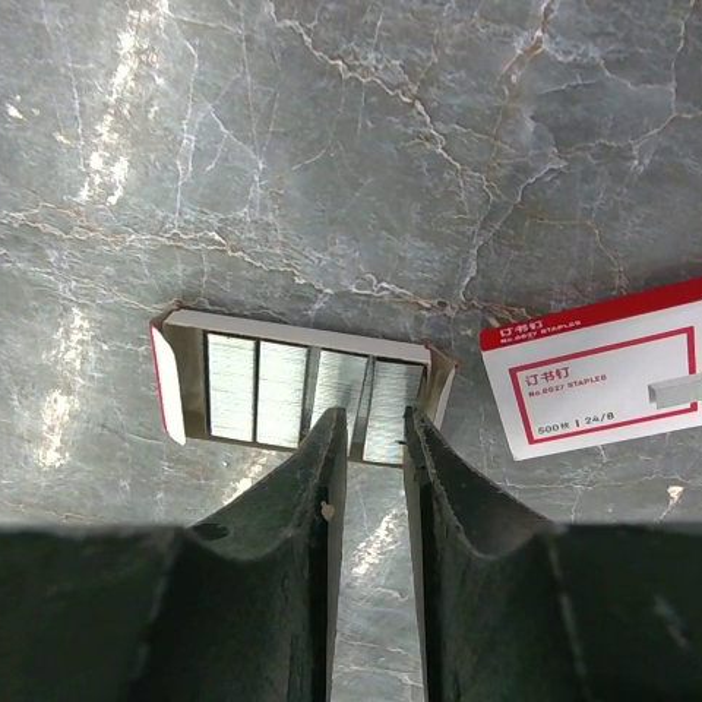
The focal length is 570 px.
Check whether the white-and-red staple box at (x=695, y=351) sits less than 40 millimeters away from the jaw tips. no
